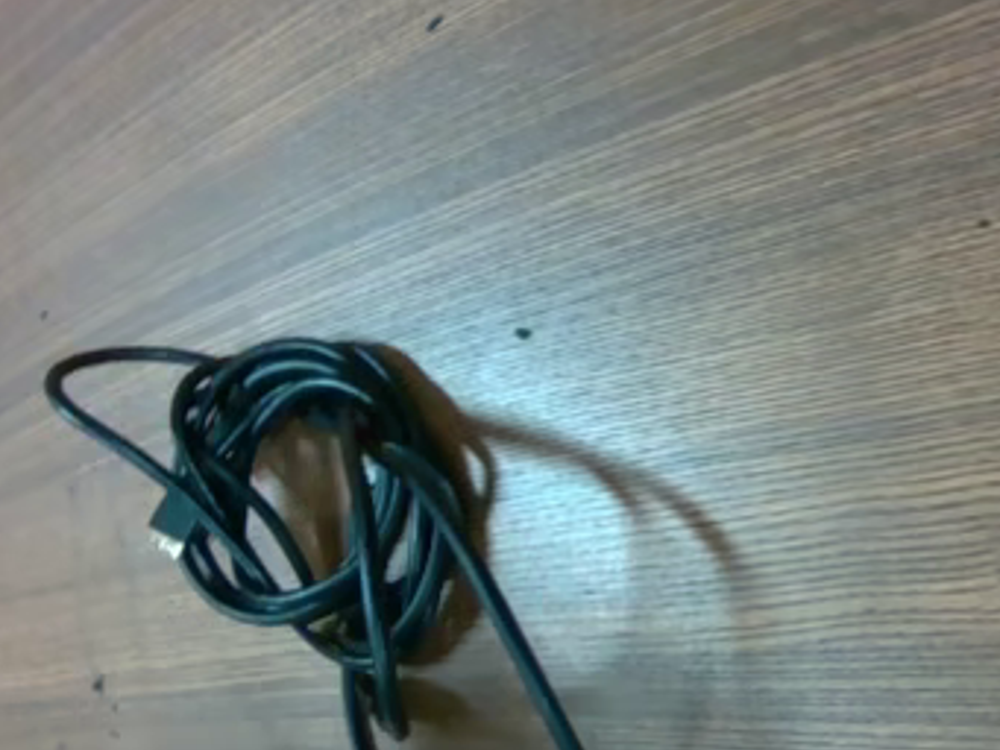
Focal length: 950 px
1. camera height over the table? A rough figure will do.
9 in
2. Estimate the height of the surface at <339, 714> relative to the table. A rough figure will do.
0 in
